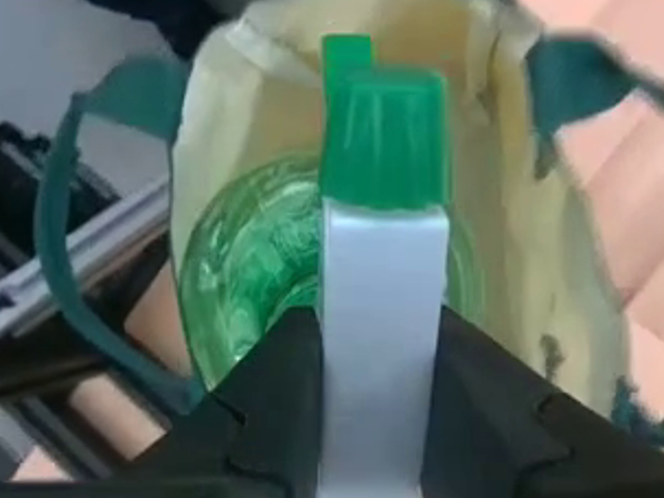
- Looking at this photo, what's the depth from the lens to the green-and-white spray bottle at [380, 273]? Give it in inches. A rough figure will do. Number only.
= 3
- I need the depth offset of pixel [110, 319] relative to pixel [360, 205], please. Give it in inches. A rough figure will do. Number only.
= 12
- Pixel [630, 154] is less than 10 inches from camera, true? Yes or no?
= No
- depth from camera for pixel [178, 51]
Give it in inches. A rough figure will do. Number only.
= 50
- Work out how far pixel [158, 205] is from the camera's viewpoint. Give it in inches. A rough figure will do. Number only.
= 14
